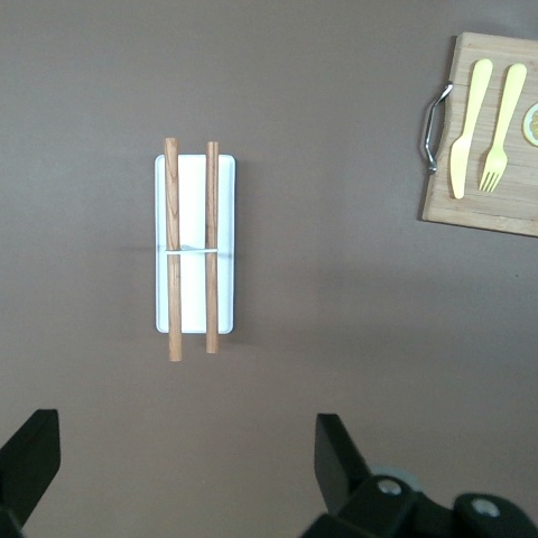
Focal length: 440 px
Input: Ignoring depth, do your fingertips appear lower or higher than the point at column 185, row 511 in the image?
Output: In the image, the fingertips appear higher than the point at column 185, row 511.
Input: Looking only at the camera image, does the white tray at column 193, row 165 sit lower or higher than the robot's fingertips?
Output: The white tray at column 193, row 165 is higher in the camera image.
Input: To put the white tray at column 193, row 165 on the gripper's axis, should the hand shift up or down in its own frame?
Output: Move the gripper up.
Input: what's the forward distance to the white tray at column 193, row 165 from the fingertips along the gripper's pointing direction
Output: Still 0.411 meters.
